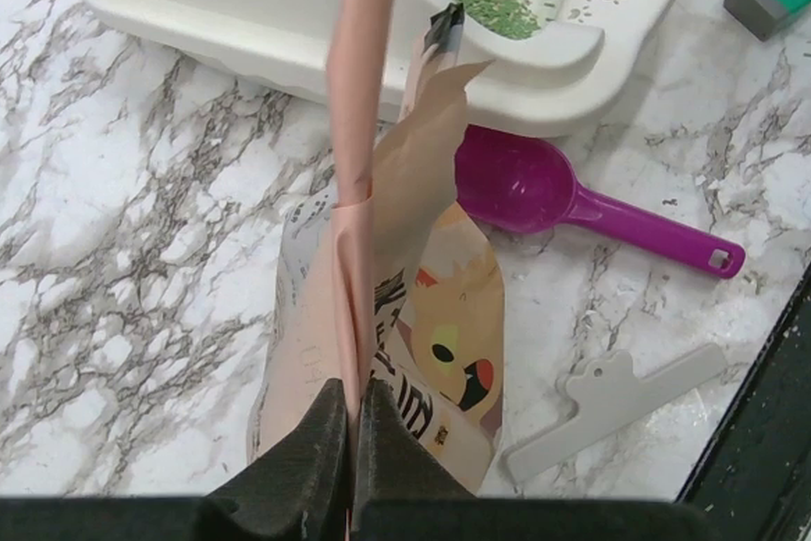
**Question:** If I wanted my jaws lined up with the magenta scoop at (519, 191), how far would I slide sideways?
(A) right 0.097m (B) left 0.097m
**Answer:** (A) right 0.097m

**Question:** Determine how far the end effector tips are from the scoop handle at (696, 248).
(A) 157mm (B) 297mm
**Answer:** (B) 297mm

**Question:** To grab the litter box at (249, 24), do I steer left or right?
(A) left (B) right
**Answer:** (A) left

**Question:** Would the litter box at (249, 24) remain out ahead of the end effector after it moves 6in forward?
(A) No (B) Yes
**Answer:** (B) Yes

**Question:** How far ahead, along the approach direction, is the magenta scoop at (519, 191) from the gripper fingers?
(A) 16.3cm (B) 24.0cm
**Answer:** (B) 24.0cm

